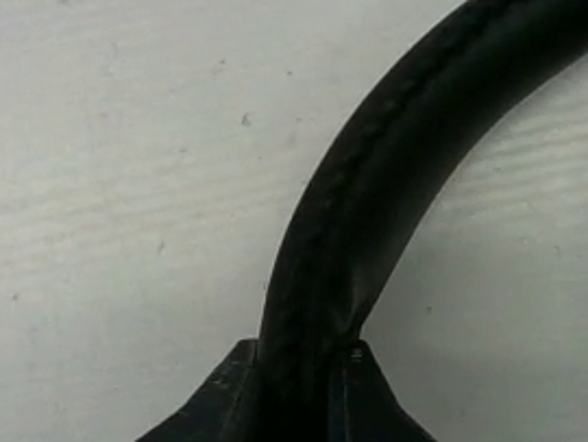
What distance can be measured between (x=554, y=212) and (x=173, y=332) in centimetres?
7.4

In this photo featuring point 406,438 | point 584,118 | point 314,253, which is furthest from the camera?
point 584,118

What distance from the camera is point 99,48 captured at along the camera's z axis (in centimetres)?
16.7

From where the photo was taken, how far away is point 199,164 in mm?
163

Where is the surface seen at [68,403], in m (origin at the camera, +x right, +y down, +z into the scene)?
(-0.044, 0.036, 0.166)

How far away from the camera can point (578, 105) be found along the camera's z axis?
15.1cm

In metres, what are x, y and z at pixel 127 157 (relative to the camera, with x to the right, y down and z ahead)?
(-0.032, -0.012, 0.166)

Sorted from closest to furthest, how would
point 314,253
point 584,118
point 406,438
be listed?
1. point 406,438
2. point 314,253
3. point 584,118

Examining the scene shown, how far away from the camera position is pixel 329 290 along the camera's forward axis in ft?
0.39

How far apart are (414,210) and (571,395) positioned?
0.05m

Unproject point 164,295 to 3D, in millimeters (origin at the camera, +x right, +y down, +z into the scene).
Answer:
(-24, 14, 163)

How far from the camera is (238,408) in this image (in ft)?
0.35

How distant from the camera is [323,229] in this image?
0.390ft

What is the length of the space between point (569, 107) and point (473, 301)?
0.04 metres

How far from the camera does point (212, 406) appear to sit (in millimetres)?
110

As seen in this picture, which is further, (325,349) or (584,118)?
(584,118)

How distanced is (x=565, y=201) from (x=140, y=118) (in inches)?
3.18

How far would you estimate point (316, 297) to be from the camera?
0.389 feet

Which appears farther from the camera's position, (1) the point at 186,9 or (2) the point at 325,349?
(1) the point at 186,9

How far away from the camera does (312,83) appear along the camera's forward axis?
0.524 feet

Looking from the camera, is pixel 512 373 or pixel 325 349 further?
pixel 512 373

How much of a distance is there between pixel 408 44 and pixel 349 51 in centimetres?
1.1
